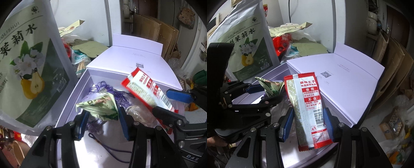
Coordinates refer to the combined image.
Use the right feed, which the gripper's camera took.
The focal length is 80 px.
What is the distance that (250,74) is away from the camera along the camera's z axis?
183 millimetres

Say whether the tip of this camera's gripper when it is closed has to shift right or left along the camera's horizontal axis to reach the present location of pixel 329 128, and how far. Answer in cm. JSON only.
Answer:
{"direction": "right", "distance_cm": 2.1}

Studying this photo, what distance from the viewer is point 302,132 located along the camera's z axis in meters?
0.10

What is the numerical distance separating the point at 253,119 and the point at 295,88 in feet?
0.28

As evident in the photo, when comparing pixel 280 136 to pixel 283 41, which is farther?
pixel 283 41

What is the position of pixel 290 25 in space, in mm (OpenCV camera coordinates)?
(-92, -325, 308)

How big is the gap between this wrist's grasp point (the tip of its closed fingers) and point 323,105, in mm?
29

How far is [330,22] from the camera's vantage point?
234 millimetres

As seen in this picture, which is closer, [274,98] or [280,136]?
[280,136]

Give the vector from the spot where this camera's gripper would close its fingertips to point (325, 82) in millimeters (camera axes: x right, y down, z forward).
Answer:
(31, -47, 25)

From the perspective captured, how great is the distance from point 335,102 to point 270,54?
19.8 centimetres

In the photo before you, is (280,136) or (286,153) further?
(286,153)

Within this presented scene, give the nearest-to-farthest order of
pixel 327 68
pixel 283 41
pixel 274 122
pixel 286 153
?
pixel 286 153, pixel 274 122, pixel 327 68, pixel 283 41

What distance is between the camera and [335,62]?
9.12 inches

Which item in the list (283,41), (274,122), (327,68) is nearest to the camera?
(274,122)

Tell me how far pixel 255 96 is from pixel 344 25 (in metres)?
0.39

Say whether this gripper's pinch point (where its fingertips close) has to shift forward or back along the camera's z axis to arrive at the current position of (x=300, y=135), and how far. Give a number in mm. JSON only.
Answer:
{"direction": "back", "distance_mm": 31}

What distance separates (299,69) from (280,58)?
115 millimetres

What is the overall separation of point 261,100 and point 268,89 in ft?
0.13

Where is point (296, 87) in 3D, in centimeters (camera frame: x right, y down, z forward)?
(-2.0, -0.2, 13.6)

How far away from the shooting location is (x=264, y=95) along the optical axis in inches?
6.86

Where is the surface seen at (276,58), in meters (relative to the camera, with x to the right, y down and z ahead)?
(-0.094, -0.086, 0.207)

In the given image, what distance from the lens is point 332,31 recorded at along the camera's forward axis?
0.874 ft

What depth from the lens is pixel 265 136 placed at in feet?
0.20

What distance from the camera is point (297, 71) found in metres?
0.18

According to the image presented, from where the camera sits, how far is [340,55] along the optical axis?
0.973ft
